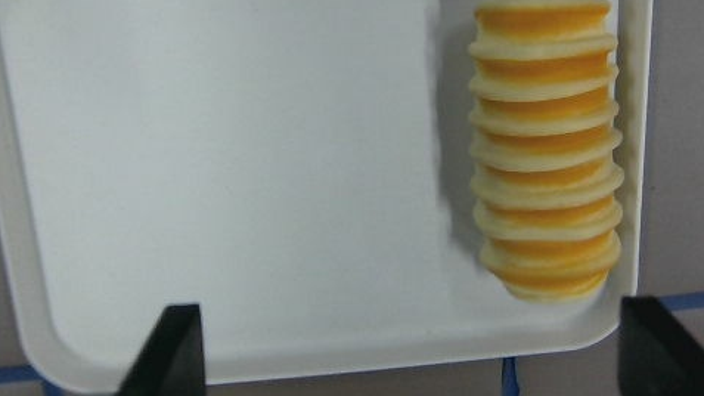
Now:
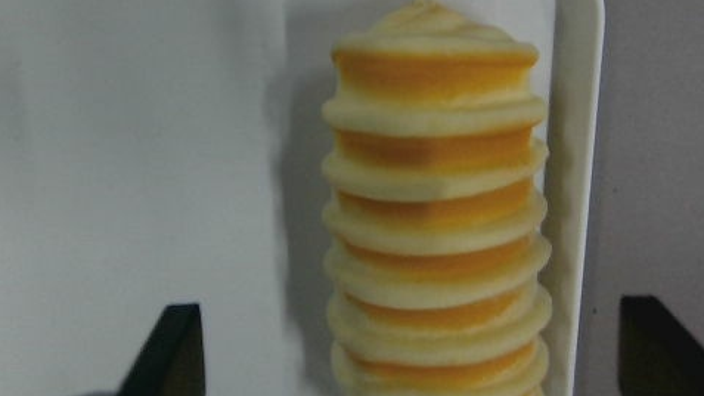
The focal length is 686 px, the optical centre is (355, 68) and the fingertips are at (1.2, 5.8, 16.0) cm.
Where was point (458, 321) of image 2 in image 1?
[563, 179]
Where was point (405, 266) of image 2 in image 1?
[529, 144]
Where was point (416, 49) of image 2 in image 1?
[534, 5]
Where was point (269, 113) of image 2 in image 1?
[429, 54]
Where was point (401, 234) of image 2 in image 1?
[525, 123]
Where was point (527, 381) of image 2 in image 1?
[609, 222]
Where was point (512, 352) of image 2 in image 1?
[599, 200]
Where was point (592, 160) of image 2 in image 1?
[648, 79]
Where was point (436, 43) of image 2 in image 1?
[545, 1]
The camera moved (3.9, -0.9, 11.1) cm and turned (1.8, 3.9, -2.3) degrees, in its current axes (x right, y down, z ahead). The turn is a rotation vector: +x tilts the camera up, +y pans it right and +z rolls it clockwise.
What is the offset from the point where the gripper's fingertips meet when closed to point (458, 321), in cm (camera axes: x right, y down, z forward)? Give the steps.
In image 1: (563, 179)
Lens distortion: small
Without the rotation = (563, 179) rotated by (-1.8, -3.9, 2.3) degrees = (509, 206)
Parallax in y = 206 − 321 = -115 px
Pixels from centre = 206 − 68 = 138 px
Depth = (focal length × move down − pixels from centre × move ahead) / parallax = (686 × (-0.9) − 138 × 11.1) / (-115) = (-617.4 − 1531.8) / (-115) = -2149.2 / (-115) = 18.7 cm
Right of the camera = (x − centre x) × depth / focal length = (458 − 355) × 18.7 / 686 = 2.8 cm
Down from the camera = (y − centre y) × depth / focal length = (321 − 68) × 18.7 / 686 = 6.9 cm
From the fingertips = (right, down, depth) − fingertips = (2.8, 6.9, 18.7) − (1.2, 5.8, 16.0) = (1.6, 1.1, 2.7) cm
Between the fingers? no
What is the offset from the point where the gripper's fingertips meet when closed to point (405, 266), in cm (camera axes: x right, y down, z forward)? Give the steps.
In image 1: (529, 144)
Lens distortion: small
Without the rotation = (529, 144) rotated by (-1.8, -3.9, 2.3) degrees = (477, 171)
Parallax in y = 171 − 266 = -95 px
Pixels from centre = 171 − 68 = 103 px
Depth = (focal length × move down − pixels from centre × move ahead) / parallax = (686 × (-0.9) − 103 × 11.1) / (-95) = (-617.4 − 1143.3) / (-95) = -1760.7 / (-95) = 18.5 cm
Right of the camera = (x − centre x) × depth / focal length = (405 − 355) × 18.5 / 686 = 1.3 cm
Down from the camera = (y − centre y) × depth / focal length = (266 − 68) × 18.5 / 686 = 5.3 cm
From the fingertips = (right, down, depth) − fingertips = (1.3, 5.3, 18.5) − (1.2, 5.8, 16.0) = (0.1, -0.5, 2.5) cm
Between the fingers? no
